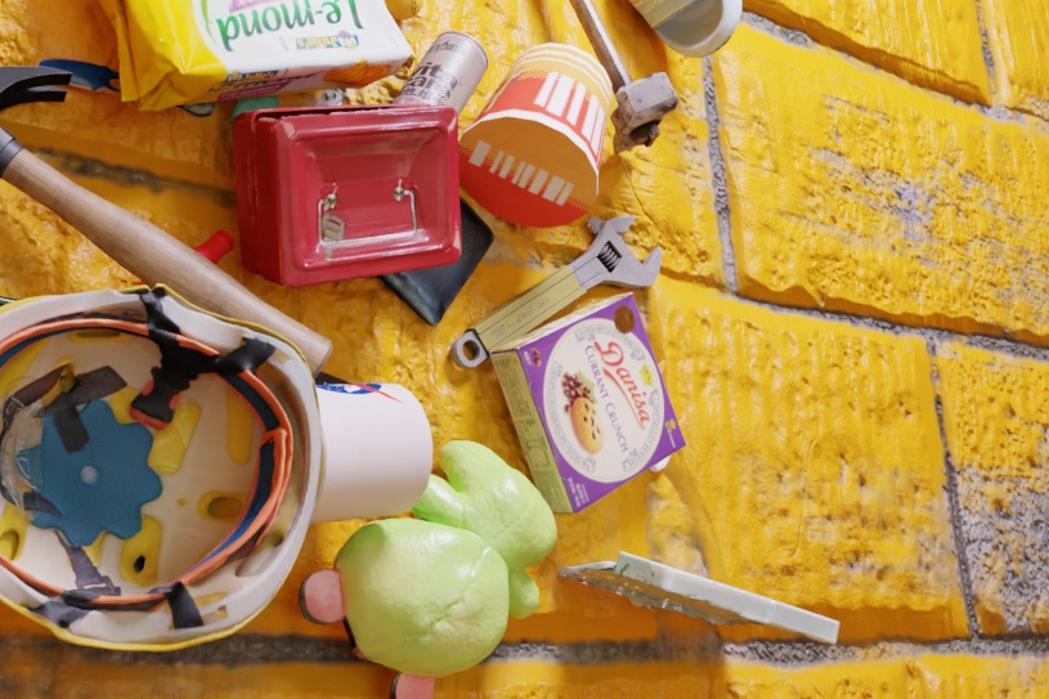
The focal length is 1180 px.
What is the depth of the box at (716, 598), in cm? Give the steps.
Edges: (588, 563), (835, 643)
Actual span across the view ≈ 21.1 cm
Apparent span = √((835 − 588)² + (643 − 563)²) = 260 px
Distance from the camera = focal length × actual span ÷ apparent span = 1180 × 21.1 ÷ 260 = 95.8 cm
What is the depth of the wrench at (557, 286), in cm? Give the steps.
Edges: (450, 347), (662, 249)
Actual span across the view ≈ 20.7 cm
Apparent span = √((662 − 450)² + (347 − 249)²) = 234 px
Distance from the camera = focal length × actual span ÷ apparent span = 1180 × 20.7 ÷ 234 = 104.4 cm
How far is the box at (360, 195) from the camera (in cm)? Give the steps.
Edges: (235, 195), (459, 195)
Actual span across the view ≈ 16.5 cm
Apparent span = 459 − 235 = 224 px
Distance from the camera = focal length × actual span ÷ apparent span = 1180 × 16.5 ÷ 224 = 86.9 cm
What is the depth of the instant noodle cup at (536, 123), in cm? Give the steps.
Edges: (537, 44), (536, 227)
Actual span across the view ≈ 15.9 cm
Apparent span = √((537 − 536)² + (227 − 44)²) = 183 px
Distance from the camera = focal length × actual span ÷ apparent span = 1180 × 15.9 ÷ 183 = 102.5 cm
